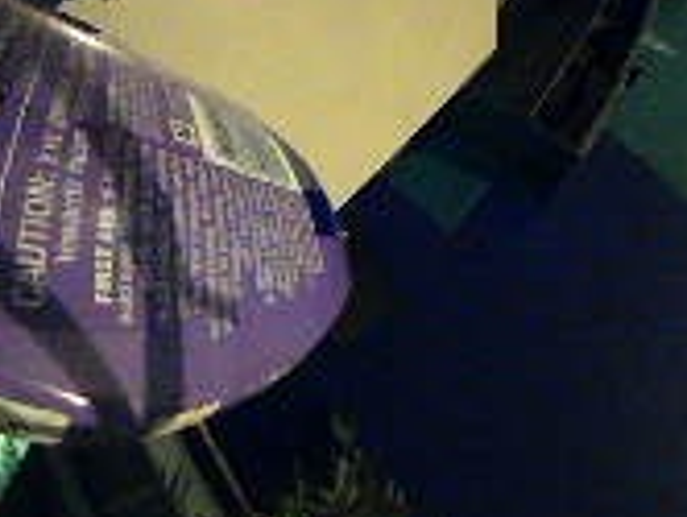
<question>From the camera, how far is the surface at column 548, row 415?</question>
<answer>Around 1.23 meters</answer>
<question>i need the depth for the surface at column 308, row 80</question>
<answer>Around 0.35 meters</answer>
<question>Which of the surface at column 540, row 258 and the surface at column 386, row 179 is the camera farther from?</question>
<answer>The surface at column 386, row 179</answer>
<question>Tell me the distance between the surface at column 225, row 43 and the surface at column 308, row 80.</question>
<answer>Around 0.13 meters</answer>
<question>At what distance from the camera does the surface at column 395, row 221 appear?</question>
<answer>Around 1.70 meters</answer>
